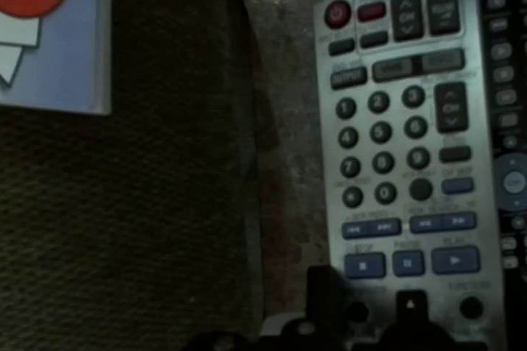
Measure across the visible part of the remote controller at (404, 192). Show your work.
True span ≈ 4.8 cm
Opposite edges: (325, 198), (493, 186)
Apparent span = √((493 - 325)² + (198 - 186)²) = 168 px
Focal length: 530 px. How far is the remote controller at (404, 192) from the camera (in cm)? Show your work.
Depth = focal length · true span / apparent span = 530 · 4.8 / 168 = 15.1 cm
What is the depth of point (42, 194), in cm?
15.8
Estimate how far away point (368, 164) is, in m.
0.157
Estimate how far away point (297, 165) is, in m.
0.261
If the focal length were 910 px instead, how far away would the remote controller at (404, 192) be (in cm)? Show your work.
Depth = focal length · true span / apparent span = 910 · 4.8 / 168 = 26.0 cm
